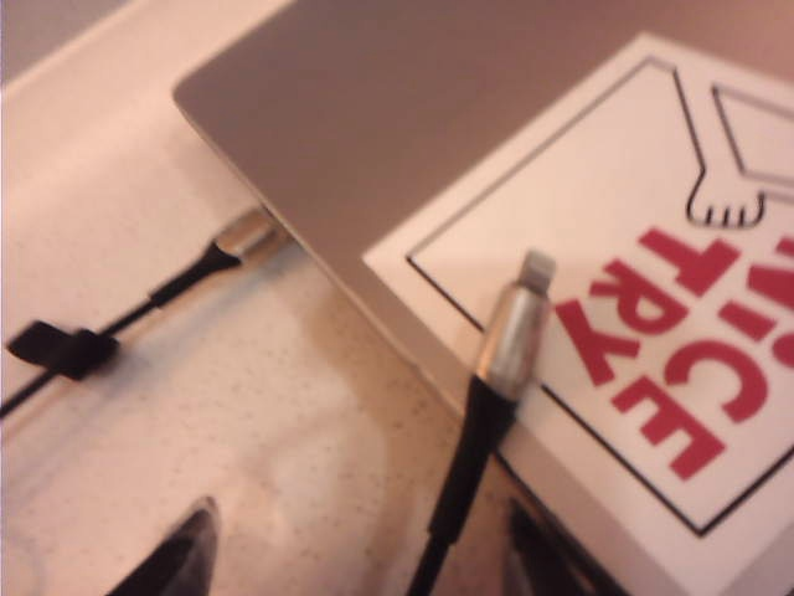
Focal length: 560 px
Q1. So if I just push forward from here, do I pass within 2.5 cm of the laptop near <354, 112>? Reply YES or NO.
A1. NO.

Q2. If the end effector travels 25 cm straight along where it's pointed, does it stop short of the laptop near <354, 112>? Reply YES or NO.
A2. NO.

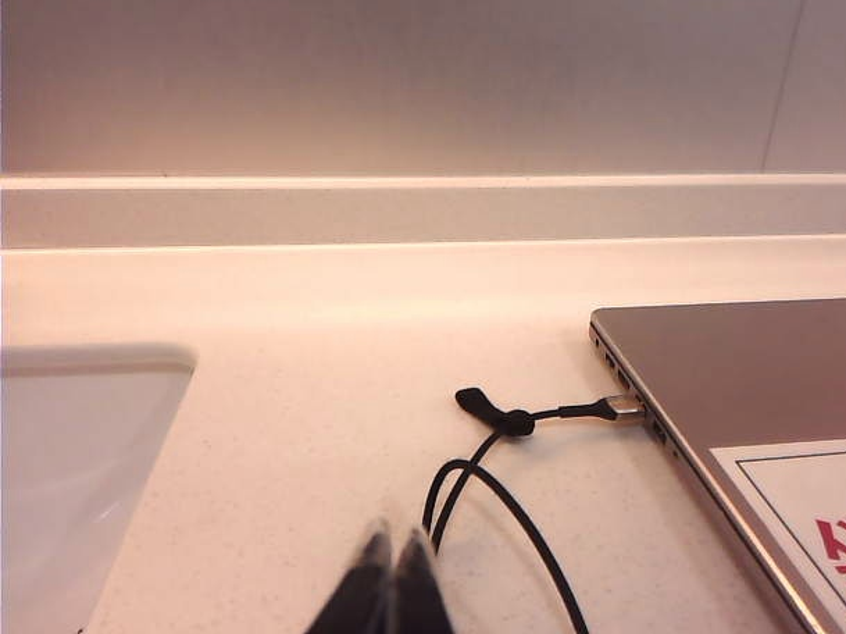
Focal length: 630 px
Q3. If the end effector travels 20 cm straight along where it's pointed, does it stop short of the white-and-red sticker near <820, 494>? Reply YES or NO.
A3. NO.

